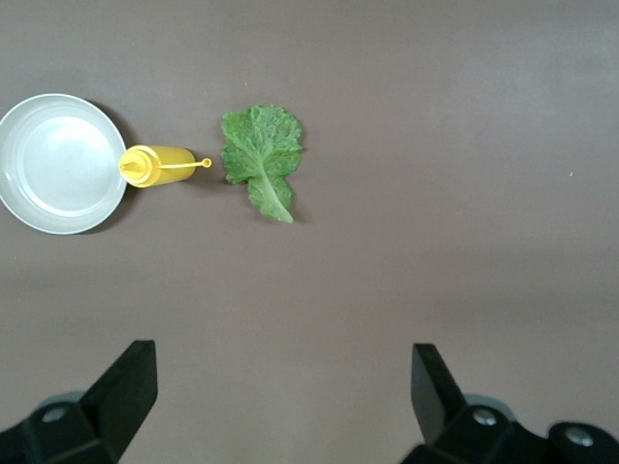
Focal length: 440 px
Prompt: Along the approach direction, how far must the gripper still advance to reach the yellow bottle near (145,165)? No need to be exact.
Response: Looks like 32 centimetres.

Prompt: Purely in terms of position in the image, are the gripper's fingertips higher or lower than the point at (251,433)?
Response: The gripper's fingertips are higher in the image.

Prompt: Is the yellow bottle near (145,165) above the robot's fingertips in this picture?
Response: Yes.

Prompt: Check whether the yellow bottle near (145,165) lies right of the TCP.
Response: No

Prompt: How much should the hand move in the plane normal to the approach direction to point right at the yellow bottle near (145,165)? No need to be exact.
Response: It's 17 centimetres to the left and 6 centimetres up in the gripper's frame.

